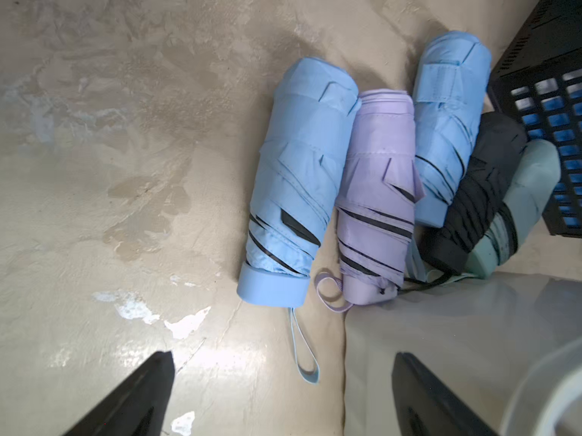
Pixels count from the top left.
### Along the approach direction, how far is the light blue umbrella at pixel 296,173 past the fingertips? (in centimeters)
9

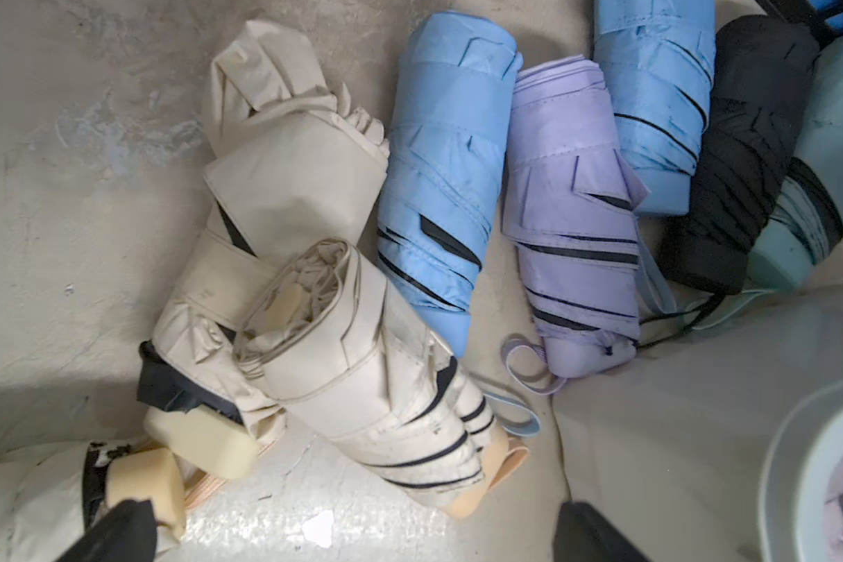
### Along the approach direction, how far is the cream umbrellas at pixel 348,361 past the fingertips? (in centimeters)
6

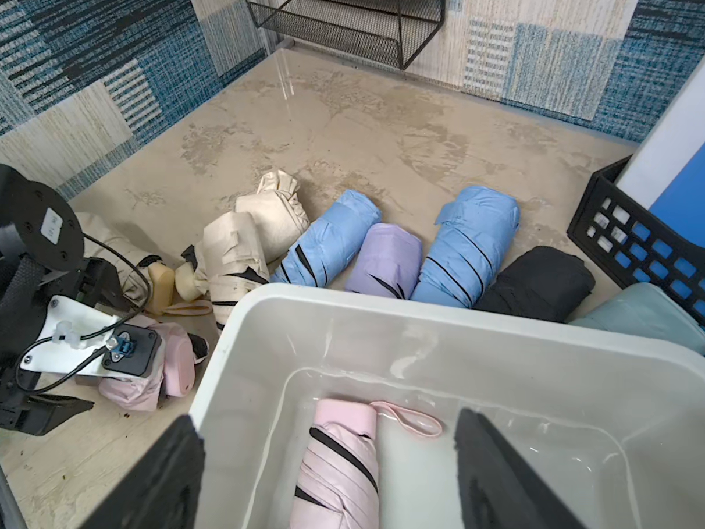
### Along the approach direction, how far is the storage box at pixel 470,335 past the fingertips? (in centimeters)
13

